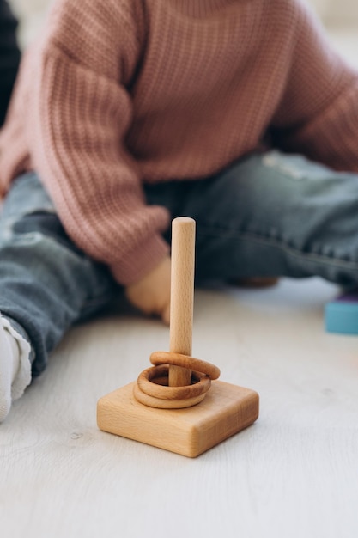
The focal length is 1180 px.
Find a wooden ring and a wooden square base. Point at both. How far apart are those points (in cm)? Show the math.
Wooden ring: at (172, 391), depth ≈ 77.4 cm
Wooden square base: at (179, 422), depth ≈ 76.2 cm
Gap in the image plane ≈ 2.0 cm
Depth gap = 77.4 - 76.2 = 1.2 cm
Distance = √(gap in the image plane² + depth gap²) = √(2.0² + 1.2²) = 2.3 cm
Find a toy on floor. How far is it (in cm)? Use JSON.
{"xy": [179, 380], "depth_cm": 78.8}
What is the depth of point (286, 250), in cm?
110.8
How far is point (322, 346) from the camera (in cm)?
99.8
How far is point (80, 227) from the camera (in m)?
1.017
